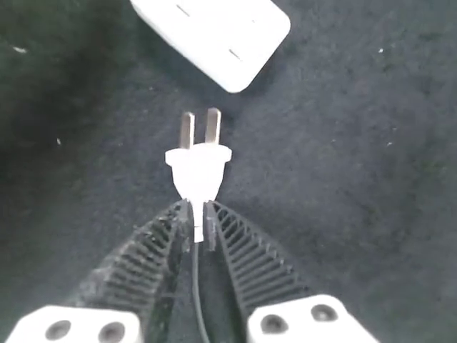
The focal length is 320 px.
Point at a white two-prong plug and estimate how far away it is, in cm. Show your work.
Pixel: (197, 164)
Edges: (165, 161), (222, 180)
Span in the image = sqrt((222 - 165)^2 + (180 - 161)^2) = 60 px
True span: about 2.2 cm
Distance from the camera = focal length * true span / span in the image = 320 * 2.2 / 60 = 11.7 cm
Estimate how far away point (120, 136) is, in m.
0.13
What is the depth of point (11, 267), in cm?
13.0
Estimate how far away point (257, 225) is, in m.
0.14
